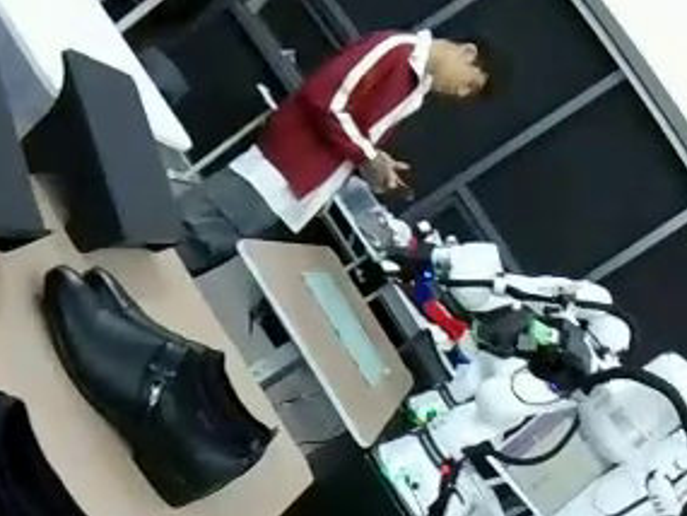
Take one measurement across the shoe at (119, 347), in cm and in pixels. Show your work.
Real span ≈ 26.9 cm
Endpoints: (59, 268), (226, 486)
Span in the image = sqrt((226 - 59)^2 + (486 - 268)^2) = 275 px
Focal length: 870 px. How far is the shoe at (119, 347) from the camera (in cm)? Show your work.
Depth = focal length * real span / span in the image = 870 * 26.9 / 275 = 85.1 cm
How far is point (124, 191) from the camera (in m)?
1.017
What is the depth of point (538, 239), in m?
4.410
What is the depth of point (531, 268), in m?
4.449
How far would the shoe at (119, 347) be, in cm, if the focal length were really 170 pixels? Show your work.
Depth = focal length * real span / span in the image = 170 * 26.9 / 275 = 16.6 cm
